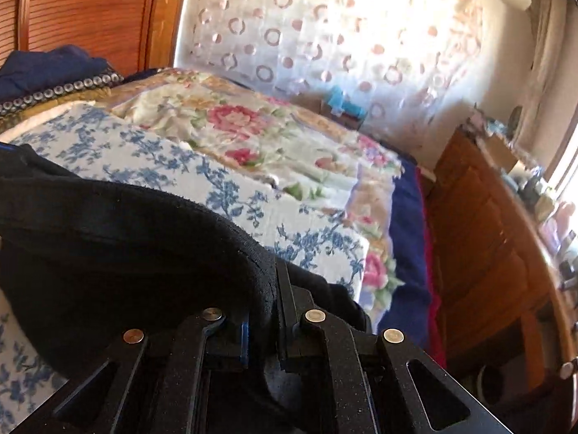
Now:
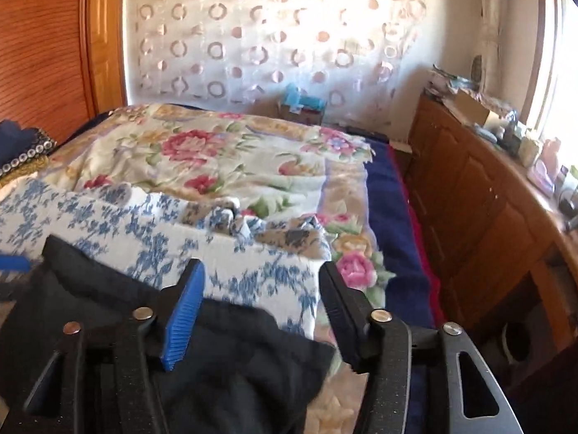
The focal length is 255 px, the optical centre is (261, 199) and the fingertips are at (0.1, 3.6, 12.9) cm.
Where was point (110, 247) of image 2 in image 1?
[178, 182]
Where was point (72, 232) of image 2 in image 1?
[137, 161]
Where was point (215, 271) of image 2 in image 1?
[282, 223]
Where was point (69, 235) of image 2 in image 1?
[133, 163]
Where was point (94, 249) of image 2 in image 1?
[161, 180]
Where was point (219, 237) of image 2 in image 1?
[286, 196]
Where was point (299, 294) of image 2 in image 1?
[351, 259]
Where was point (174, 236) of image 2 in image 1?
[245, 186]
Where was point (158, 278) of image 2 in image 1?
[228, 218]
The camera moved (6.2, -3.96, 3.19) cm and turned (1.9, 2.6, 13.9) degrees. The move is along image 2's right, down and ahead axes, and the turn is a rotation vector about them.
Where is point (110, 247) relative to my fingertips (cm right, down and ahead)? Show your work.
Match in image 1: (178, 182)
Lens distortion: too large to triangulate
Depth ≈ 24.6 cm
Right of the camera ≈ -17.0 cm
Down from the camera ≈ 5.5 cm
From the fingertips = (right, down, depth) - fingertips = (-17.0, 5.5, 24.6) - (0.1, 3.6, 12.9) = (-17.1, 1.9, 11.7) cm
Between the fingers? no
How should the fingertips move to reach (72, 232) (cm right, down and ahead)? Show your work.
Match in image 1: (137, 161)
Lens distortion: too large to triangulate
Depth ≈ 25.4 cm
Right of the camera ≈ -23.8 cm
Down from the camera ≈ 4.3 cm
From the fingertips = (right, down, depth) - fingertips = (-23.8, 4.3, 25.4) - (0.1, 3.6, 12.9) = (-23.9, 0.7, 12.5) cm
Between the fingers? no
